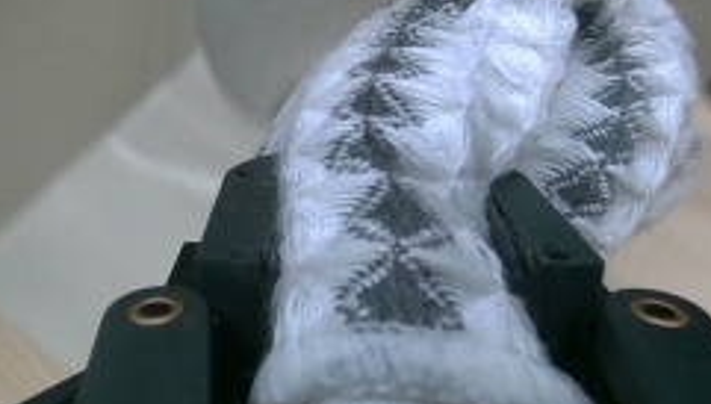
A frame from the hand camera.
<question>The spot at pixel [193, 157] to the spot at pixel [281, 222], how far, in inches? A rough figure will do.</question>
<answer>6 inches</answer>
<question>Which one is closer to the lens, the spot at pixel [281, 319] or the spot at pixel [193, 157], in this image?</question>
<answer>the spot at pixel [281, 319]</answer>
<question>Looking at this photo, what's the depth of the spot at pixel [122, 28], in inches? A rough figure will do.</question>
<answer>8 inches</answer>
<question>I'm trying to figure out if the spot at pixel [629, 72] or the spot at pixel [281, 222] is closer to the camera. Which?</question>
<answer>the spot at pixel [281, 222]</answer>
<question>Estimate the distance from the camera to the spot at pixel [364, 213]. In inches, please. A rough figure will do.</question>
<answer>3 inches</answer>
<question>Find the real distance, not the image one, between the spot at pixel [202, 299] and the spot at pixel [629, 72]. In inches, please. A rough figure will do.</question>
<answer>3 inches</answer>
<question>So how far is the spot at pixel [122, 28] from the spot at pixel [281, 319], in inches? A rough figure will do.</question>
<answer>7 inches</answer>
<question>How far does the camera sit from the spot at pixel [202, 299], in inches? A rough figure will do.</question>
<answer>3 inches</answer>
